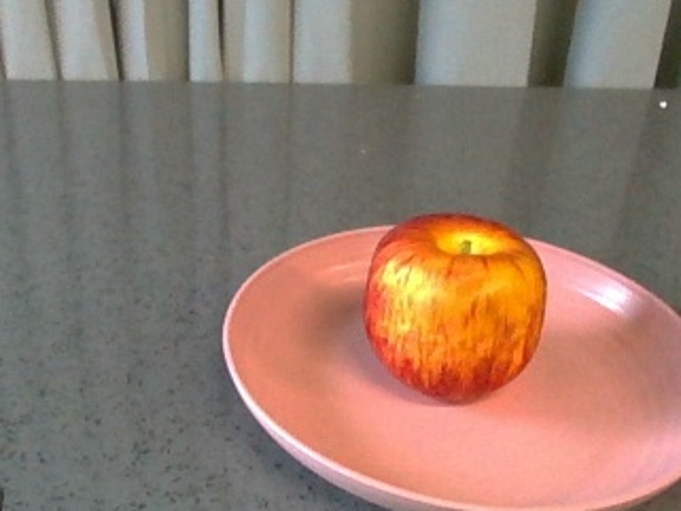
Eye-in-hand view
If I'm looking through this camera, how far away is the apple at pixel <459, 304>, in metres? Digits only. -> 0.315
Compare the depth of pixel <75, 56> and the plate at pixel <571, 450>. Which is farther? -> pixel <75, 56>
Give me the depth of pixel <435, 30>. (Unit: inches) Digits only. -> 28.3
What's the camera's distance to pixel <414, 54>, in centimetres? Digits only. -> 74.4
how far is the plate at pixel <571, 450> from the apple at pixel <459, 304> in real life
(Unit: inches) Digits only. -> 2.8
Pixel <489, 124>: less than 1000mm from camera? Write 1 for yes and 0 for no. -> 1
